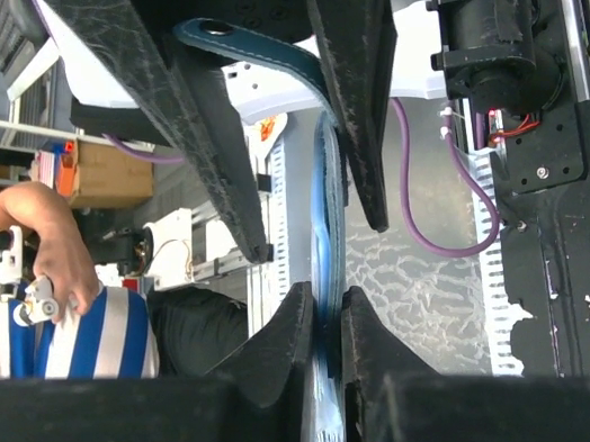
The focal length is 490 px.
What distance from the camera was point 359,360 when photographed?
0.08m

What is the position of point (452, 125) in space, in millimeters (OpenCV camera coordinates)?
(172, -104, 520)

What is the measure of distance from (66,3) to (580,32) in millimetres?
445

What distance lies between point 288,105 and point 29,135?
3.43m

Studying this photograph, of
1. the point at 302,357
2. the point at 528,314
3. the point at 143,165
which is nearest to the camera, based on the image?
the point at 302,357

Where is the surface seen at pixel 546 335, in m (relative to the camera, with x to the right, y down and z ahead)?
(0.225, 0.103, 0.414)

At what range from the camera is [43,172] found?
3534mm

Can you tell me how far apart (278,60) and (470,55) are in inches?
9.94

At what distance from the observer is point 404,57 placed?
1.218 ft

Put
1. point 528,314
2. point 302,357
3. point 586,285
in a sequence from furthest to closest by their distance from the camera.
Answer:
1. point 528,314
2. point 586,285
3. point 302,357

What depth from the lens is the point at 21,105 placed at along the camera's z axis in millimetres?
3320

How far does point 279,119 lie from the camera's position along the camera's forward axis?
0.79 meters

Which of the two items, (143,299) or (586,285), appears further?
(143,299)

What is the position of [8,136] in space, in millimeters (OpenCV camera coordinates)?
(-1871, -553, 3360)

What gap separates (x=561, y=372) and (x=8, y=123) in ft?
11.56

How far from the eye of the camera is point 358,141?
0.431ft

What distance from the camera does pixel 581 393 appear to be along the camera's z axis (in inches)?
1.22

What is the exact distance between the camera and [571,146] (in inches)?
15.94

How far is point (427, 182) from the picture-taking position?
0.54 m

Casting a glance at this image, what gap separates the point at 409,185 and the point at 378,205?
0.44 m

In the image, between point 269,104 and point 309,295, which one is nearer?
point 309,295

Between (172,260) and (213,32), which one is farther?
(172,260)

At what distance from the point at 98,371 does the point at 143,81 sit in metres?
0.93
